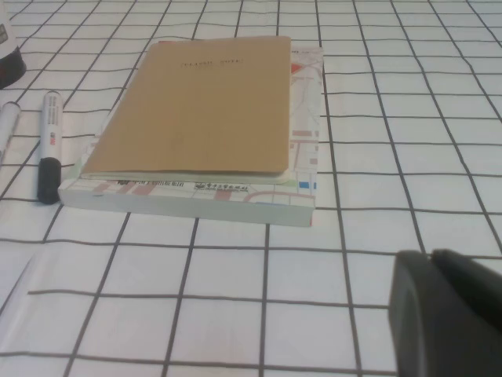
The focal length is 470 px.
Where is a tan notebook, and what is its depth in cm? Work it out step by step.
Pixel: (201, 115)
Edges: (118, 107), (289, 110)
Apparent size = sqrt((289 - 118)^2 + (110 - 107)^2) = 171 px
Physical size: about 13.8 cm
Distance = focal length * physical size / apparent size = 470 * 13.8 / 171 = 37.9 cm
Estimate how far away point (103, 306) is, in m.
0.266
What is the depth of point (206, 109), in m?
0.374
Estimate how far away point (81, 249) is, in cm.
29.9
